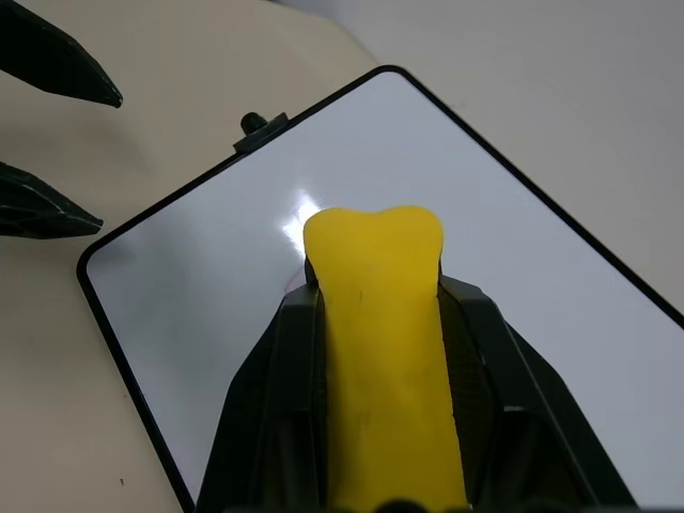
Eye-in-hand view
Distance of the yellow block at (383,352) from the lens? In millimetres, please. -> 85 millimetres.
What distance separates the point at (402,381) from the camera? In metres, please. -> 0.082 metres.
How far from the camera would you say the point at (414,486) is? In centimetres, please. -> 7.5 centimetres.
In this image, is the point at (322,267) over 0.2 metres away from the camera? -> No.
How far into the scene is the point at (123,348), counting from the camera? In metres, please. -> 0.158 metres.
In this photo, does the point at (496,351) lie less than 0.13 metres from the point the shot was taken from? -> Yes.
